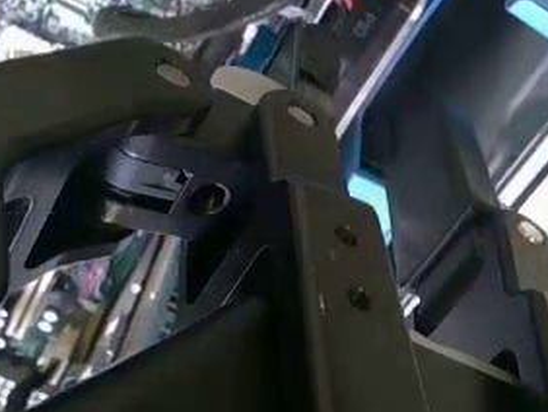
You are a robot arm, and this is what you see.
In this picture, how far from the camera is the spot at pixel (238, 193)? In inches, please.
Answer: 4.2 inches
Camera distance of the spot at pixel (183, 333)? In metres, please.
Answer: 0.080 metres
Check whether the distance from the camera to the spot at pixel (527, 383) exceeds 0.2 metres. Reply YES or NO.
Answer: NO
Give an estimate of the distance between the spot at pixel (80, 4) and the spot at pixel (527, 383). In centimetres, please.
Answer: 30.6 centimetres
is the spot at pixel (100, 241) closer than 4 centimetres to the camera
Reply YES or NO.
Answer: NO
